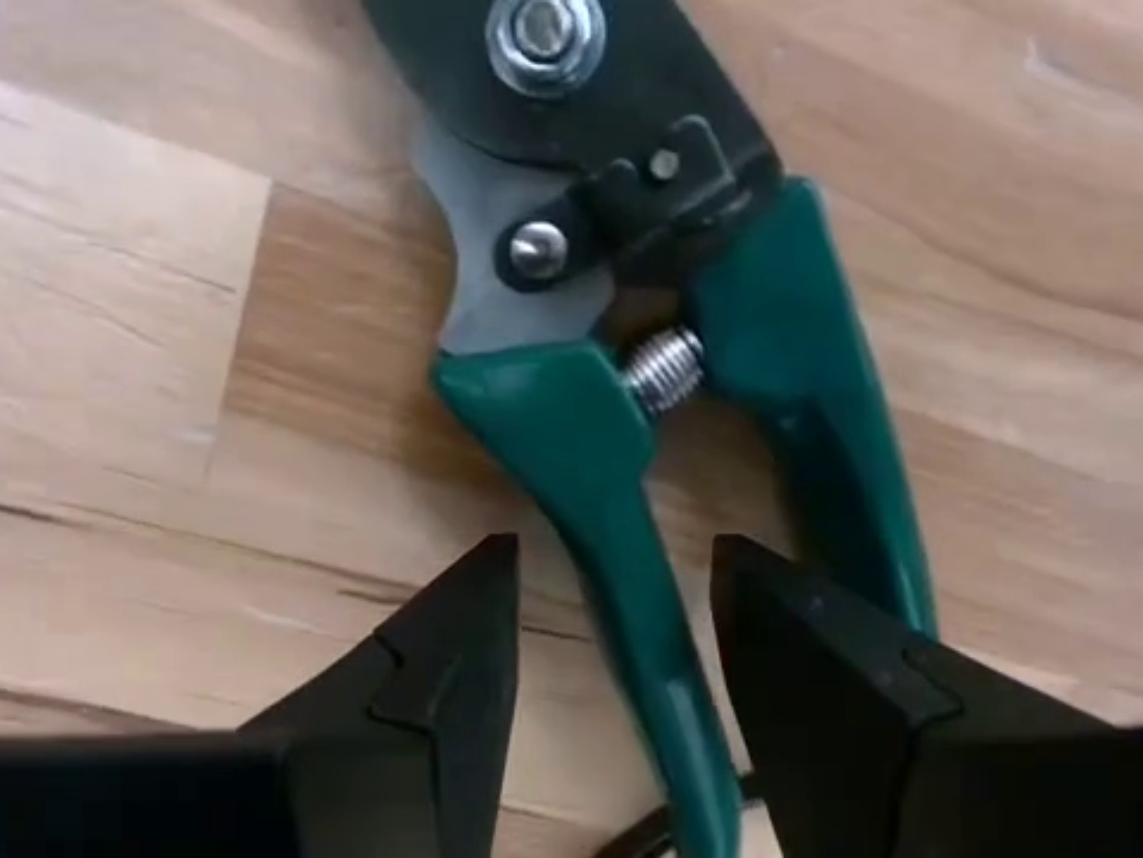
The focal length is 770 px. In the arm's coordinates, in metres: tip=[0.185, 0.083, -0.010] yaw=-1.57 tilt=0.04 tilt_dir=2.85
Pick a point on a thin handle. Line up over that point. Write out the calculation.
Thin handle: at (536, 396)
Spot straight below the gripper: (629, 558)
Error right in the image ≈ -0.013 m
Error up in the image ≈ 0.026 m
Image right, in the arm's axes = (cos(yaw), sin(yaw)) = (cos(-1.57), sin(-1.57)) = (0.001, -1.000)
Image up, in the arm's axes = (-sin(yaw), cos(yaw)) = (1.000, 0.001)
Move = error right × image right + error up × image up = -0.013 × (0.001, -1.000) + 0.026 × (1.000, 0.001) = (0.026, 0.013) m
Target = tip + move = (0.185, 0.083) + (0.026, 0.013) = (0.211, 0.096) m
Length of the move = √(0.026² + 0.013²) = 0.029 m
Already lined up (within 0.02 m)? 0.029 ≥ 0.02, so no
